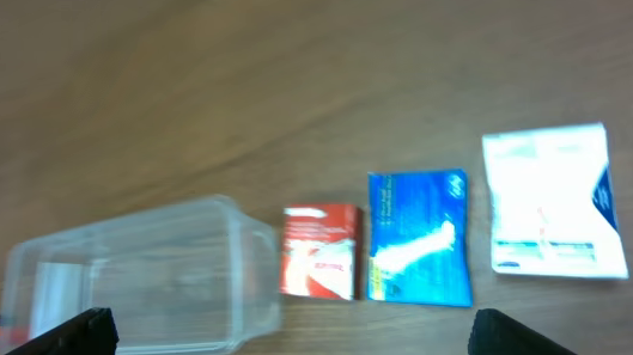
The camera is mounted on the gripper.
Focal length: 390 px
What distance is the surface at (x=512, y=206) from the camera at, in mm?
301

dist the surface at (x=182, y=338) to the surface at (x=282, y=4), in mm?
430

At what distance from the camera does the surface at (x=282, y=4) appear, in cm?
50.5

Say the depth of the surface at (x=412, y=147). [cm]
38.7

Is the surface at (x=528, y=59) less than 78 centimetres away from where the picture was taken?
Yes

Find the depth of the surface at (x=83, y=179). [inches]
22.4

